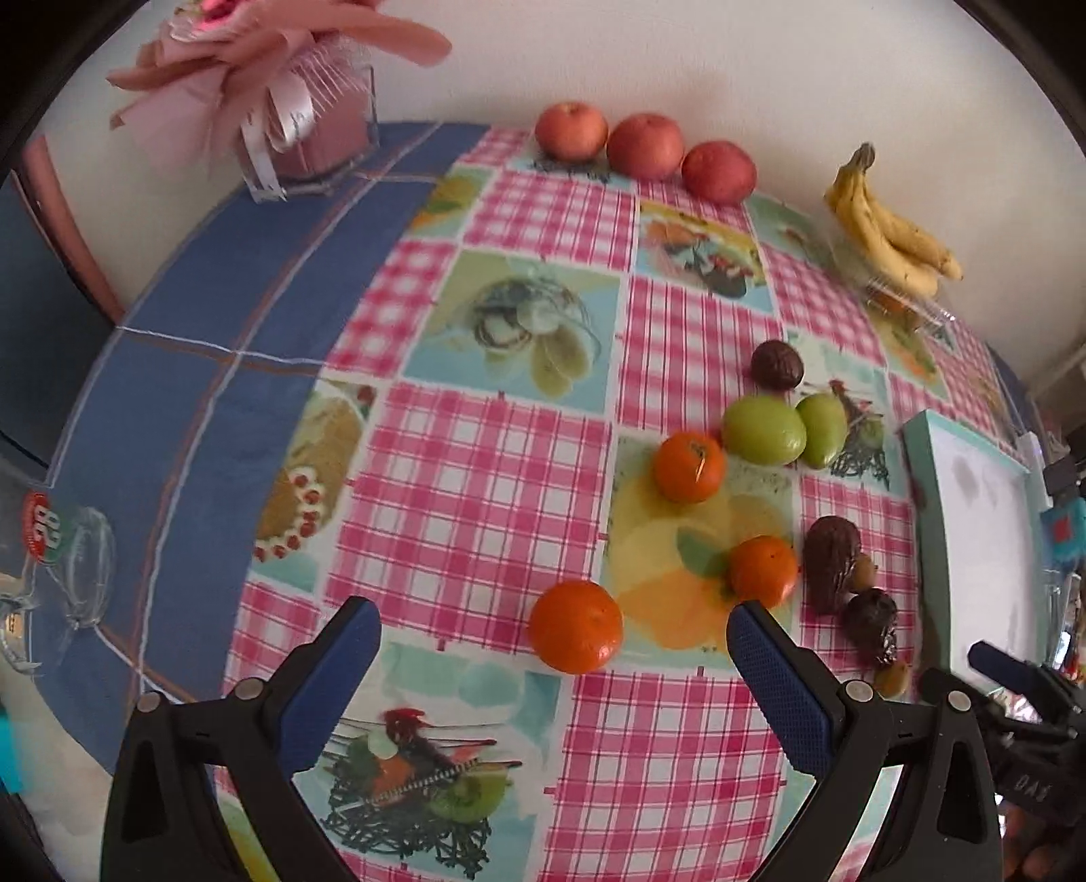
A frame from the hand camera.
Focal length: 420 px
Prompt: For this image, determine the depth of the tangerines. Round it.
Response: 6 inches.

